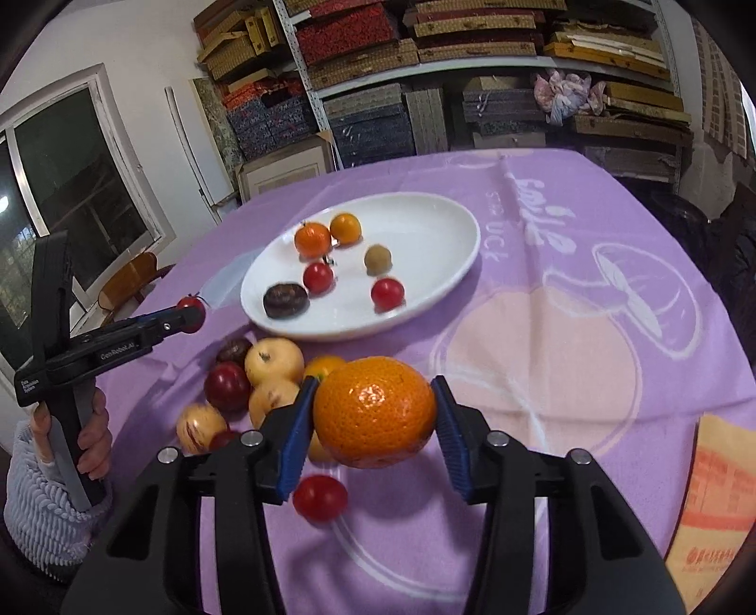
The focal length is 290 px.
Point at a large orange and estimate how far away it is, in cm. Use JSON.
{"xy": [374, 410], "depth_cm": 9.4}
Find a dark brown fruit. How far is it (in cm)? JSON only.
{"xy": [286, 299], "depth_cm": 25.9}
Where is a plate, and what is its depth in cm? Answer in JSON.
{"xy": [425, 213], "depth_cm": 33.6}
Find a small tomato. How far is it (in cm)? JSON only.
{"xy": [320, 498], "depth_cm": 12.5}
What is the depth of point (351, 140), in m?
1.281
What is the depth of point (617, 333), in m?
0.167
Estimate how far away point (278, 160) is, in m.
1.341
